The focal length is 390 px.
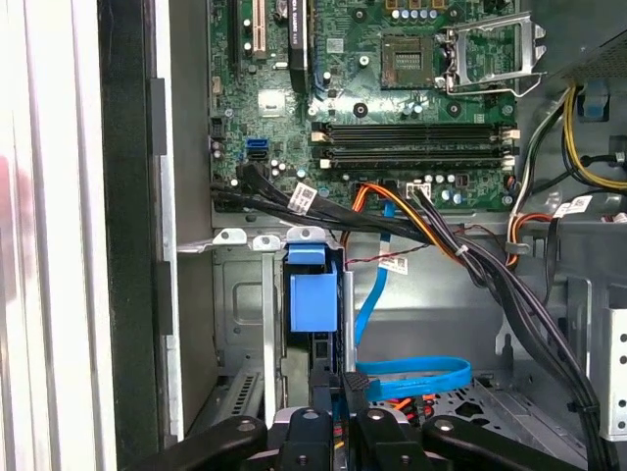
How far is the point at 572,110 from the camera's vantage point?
0.963ft

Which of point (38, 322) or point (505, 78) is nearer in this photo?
point (505, 78)

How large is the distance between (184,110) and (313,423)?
0.656 ft

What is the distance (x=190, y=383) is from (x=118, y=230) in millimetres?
125

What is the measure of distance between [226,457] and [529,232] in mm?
270

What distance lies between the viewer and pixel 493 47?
30.9 cm

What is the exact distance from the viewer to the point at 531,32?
0.937ft

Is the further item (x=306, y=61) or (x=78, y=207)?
(x=78, y=207)

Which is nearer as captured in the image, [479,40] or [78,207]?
[479,40]

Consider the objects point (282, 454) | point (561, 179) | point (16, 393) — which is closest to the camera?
point (282, 454)

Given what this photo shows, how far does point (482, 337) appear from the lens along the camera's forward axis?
13.28 inches

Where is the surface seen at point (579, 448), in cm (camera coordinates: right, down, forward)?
(15.9, 12.4, 22.9)

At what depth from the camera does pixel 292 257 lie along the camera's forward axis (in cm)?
17.1

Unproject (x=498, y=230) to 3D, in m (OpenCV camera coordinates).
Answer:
(0.155, -0.008, 0.320)

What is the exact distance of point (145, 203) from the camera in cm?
15.8

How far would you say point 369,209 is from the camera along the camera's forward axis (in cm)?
28.9

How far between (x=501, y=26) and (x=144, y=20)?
0.915 feet

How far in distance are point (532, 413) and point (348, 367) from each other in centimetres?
18.2

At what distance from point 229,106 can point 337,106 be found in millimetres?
86

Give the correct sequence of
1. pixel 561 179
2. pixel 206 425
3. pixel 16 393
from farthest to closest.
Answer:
pixel 16 393
pixel 561 179
pixel 206 425

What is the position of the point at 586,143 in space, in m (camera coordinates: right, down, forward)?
(0.231, -0.081, 0.323)

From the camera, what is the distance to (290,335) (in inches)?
7.13

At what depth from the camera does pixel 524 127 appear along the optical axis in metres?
0.321
